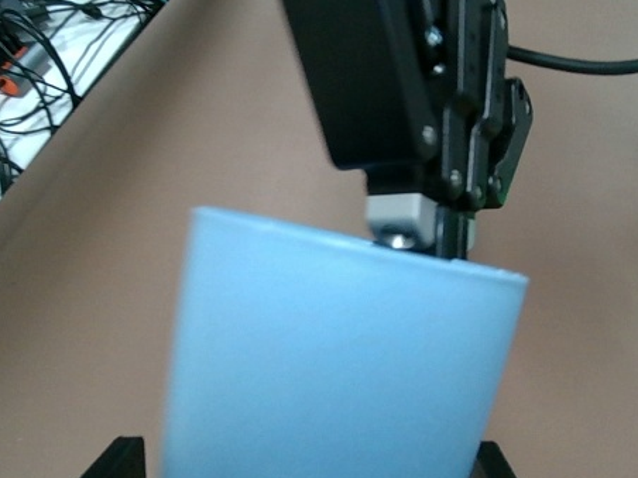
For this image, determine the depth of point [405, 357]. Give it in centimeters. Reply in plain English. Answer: 11.6 cm or so.
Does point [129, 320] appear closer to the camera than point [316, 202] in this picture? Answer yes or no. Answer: yes
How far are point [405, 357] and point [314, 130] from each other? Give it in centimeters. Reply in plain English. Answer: Straight line: 66.5 cm.
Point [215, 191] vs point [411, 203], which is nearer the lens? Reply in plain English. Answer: The closer one is point [411, 203].
